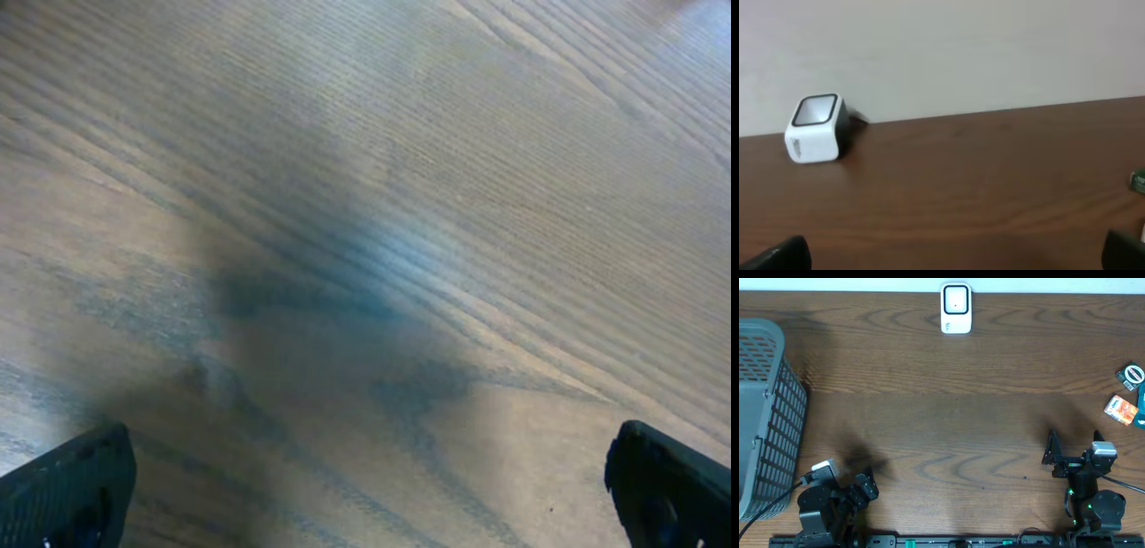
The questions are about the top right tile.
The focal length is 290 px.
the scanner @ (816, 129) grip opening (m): 0.111
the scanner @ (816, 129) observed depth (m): 0.459
